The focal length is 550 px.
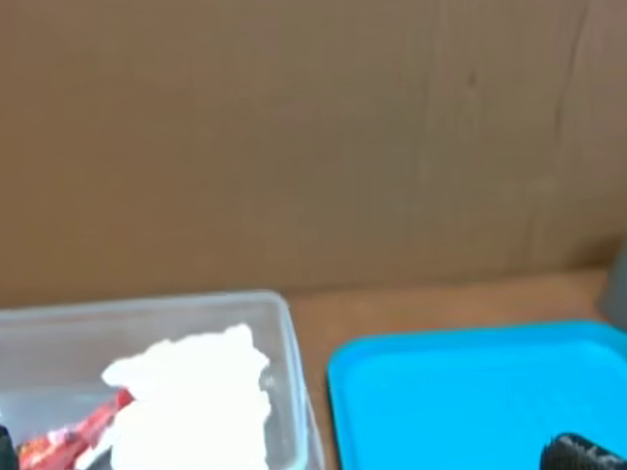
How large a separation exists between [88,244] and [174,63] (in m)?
0.220

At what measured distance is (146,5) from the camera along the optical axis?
474 mm

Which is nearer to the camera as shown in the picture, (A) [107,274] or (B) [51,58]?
(B) [51,58]

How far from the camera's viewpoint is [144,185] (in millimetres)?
557

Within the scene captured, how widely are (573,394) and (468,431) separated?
0.111 metres

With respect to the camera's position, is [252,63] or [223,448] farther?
[252,63]

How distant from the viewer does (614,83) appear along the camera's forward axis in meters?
0.564

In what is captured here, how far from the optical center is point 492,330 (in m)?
0.555

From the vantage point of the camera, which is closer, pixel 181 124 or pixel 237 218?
pixel 181 124

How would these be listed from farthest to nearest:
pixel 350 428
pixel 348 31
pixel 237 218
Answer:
pixel 237 218
pixel 348 31
pixel 350 428

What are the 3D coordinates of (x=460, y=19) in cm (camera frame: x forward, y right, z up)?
(51.3, 13.2, 19.4)

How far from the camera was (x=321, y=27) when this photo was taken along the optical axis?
50.1 centimetres

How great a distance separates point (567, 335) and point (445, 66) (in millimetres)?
292

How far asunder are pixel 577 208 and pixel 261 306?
39.4 centimetres

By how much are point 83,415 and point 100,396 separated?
2.3cm

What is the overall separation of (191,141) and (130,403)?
0.254m

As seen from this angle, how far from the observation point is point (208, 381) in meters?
0.446

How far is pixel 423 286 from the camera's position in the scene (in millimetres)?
652

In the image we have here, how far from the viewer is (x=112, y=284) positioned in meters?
0.613

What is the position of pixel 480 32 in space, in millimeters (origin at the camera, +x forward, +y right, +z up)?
(522, 153, 185)

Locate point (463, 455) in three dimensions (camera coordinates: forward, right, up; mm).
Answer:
(442, 121, -179)

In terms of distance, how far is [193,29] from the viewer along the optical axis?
19.23 inches

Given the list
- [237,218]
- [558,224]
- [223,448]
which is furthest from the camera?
[558,224]
